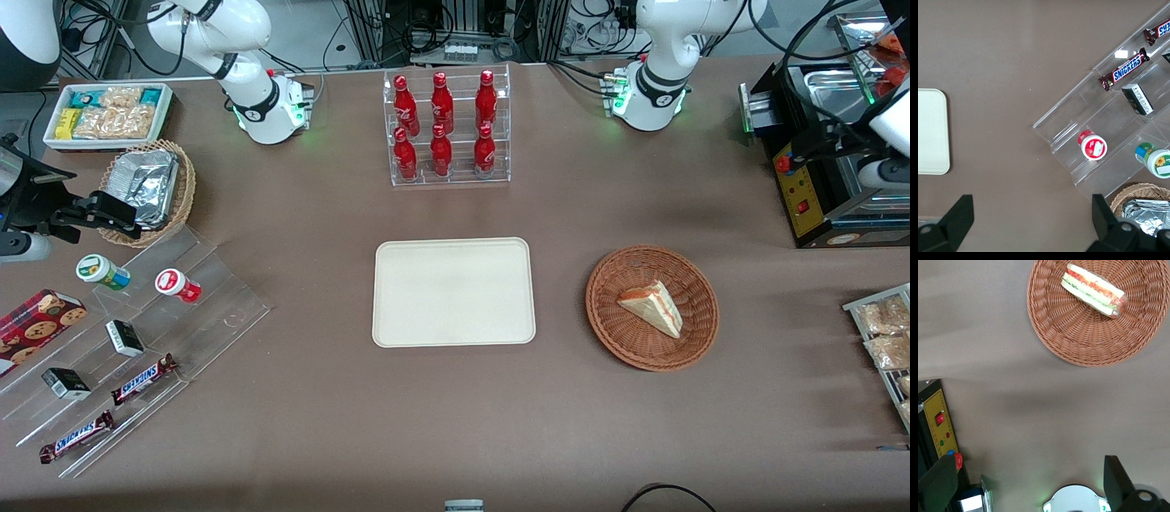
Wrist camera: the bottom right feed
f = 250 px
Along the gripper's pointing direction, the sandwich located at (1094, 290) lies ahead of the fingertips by 0.334 m.
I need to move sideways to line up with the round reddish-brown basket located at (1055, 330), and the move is 0.026 m to the right.
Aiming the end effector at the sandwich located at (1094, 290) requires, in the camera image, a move up.
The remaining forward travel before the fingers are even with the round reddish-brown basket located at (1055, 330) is 0.426 m.
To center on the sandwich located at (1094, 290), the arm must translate right.
